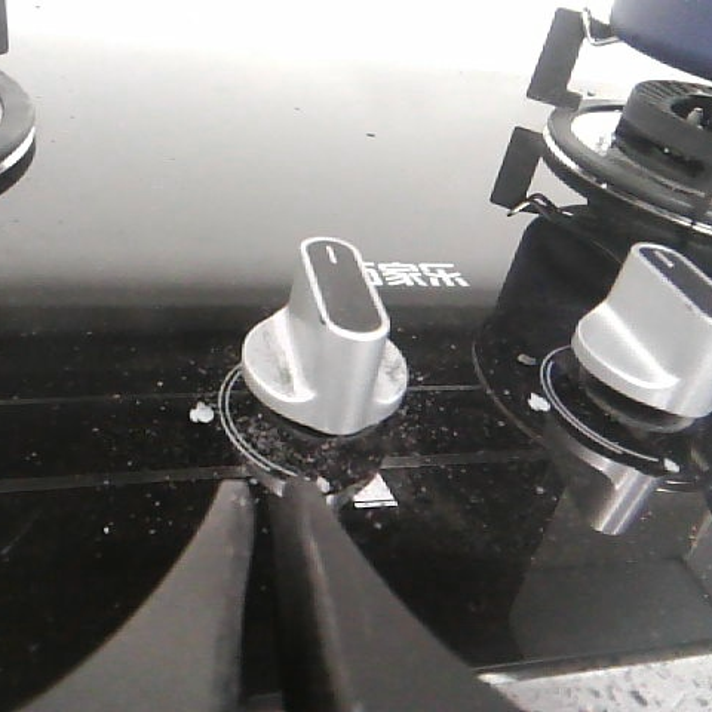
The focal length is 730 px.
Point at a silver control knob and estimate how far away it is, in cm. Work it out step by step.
Position in the image: (663, 340)
Edge pixels: (627, 396), (709, 280)
Size in the image = √((709 - 627)² + (396 - 280)²) = 142 px
Real size ≈ 3.8 cm
Depth = focal length · real size / size in the image = 730 · 3.8 / 142 = 19.5 cm
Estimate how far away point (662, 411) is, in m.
0.208
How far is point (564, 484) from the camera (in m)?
0.187
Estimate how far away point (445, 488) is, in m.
0.180
